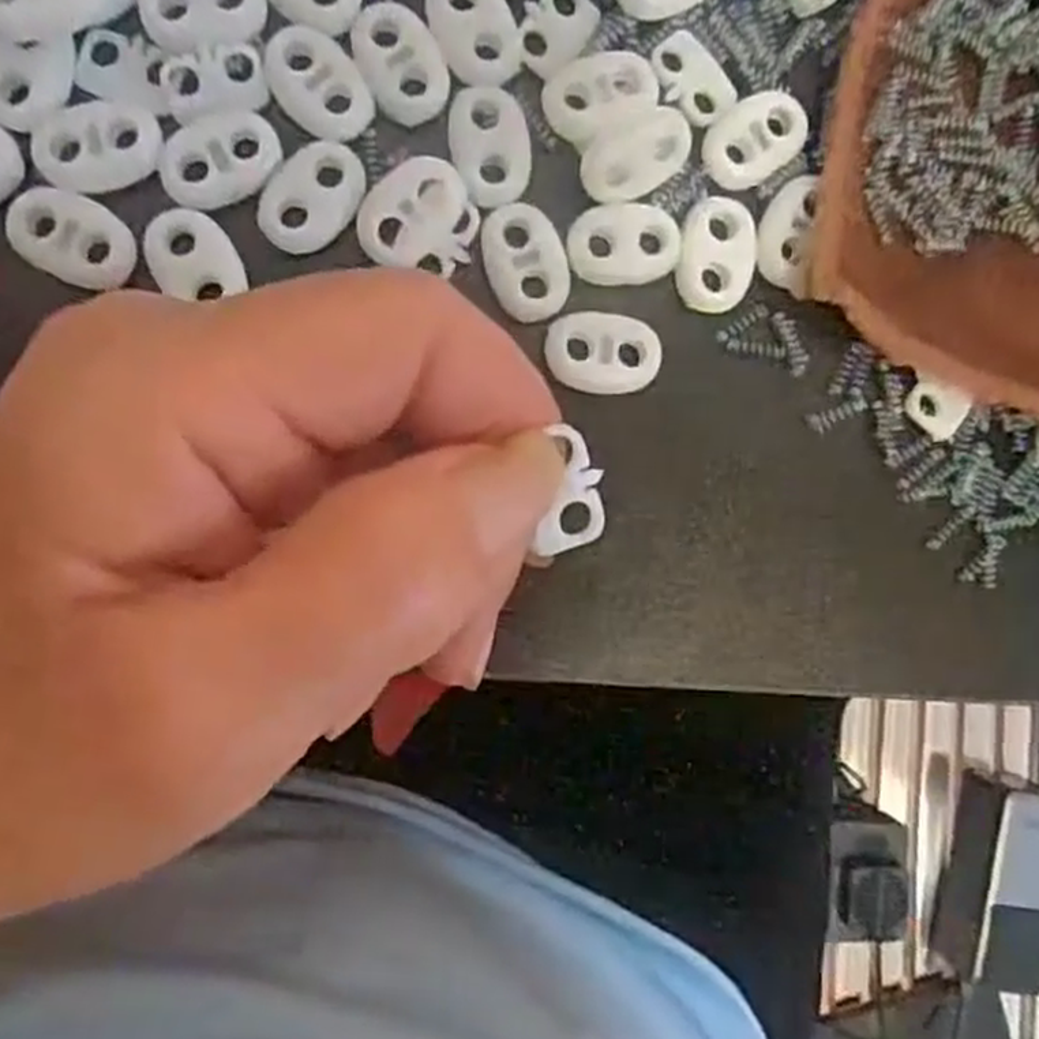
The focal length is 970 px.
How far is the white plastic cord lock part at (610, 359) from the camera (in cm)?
18.9
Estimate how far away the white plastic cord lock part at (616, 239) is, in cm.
19.0
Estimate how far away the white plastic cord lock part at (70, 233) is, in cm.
17.4
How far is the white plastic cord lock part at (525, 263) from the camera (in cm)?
18.7
